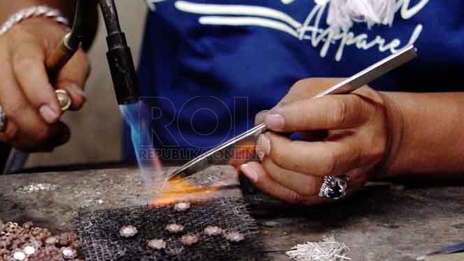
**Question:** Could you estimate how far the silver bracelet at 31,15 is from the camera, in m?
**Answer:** 1.088 metres.

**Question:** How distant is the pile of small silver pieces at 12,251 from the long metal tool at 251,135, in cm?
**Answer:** 19.5 centimetres.

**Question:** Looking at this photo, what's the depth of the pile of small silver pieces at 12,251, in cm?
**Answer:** 79.7 centimetres.

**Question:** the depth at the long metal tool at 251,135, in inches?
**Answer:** 33.3 inches.

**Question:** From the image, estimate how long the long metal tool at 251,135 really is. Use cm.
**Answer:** 20.8 centimetres.

